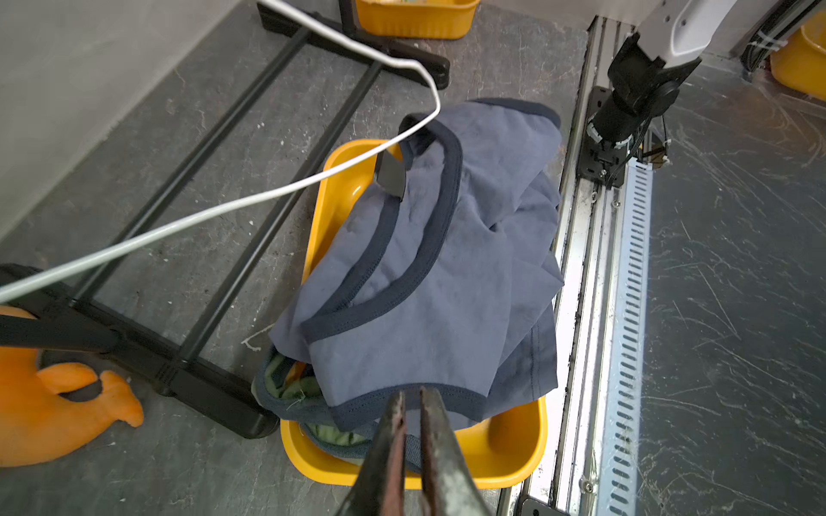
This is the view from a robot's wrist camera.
Say how the jaws should travel, in their own frame, to arrive at the yellow bin at (514, 450). (in cm) Just the number. Use signs: + is right and up and forward.
=> [9.8, -20.0, 10.2]
